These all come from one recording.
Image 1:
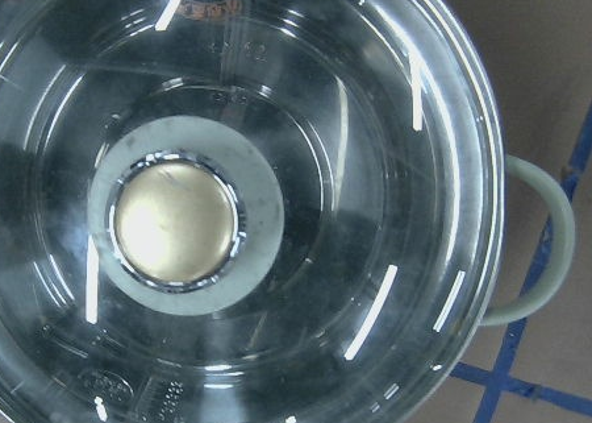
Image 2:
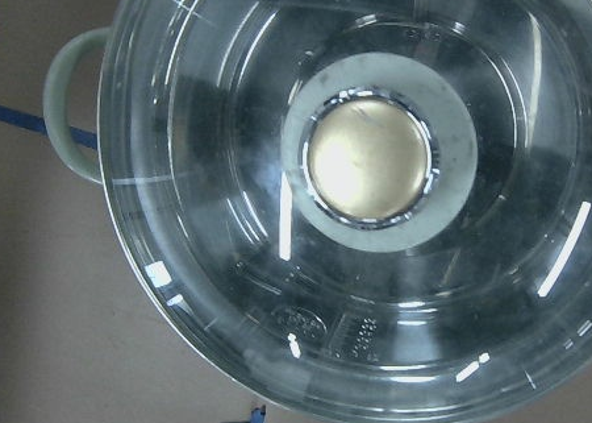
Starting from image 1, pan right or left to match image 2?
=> left
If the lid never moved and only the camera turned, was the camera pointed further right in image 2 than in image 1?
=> no
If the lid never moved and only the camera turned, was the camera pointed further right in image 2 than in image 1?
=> no
